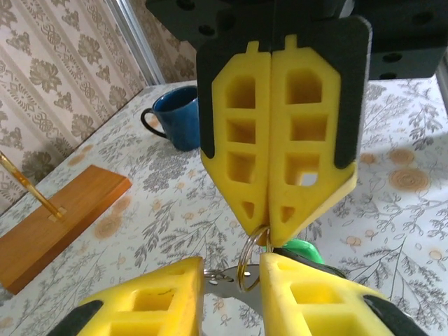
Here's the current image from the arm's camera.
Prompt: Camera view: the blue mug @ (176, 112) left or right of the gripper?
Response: left

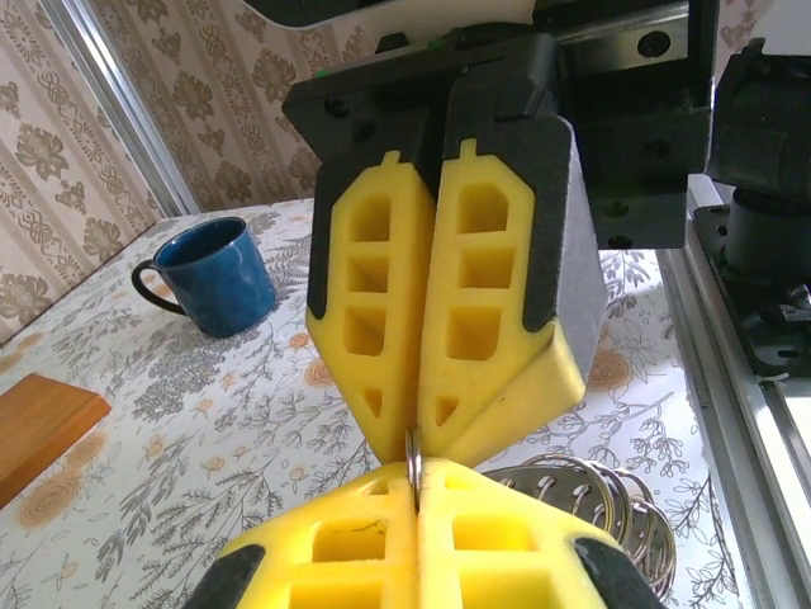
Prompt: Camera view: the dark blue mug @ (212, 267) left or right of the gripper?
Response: left

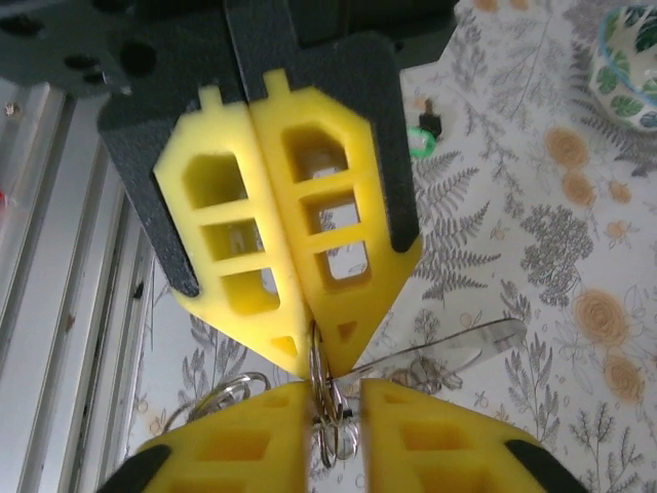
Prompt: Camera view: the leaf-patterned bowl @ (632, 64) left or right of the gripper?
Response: right

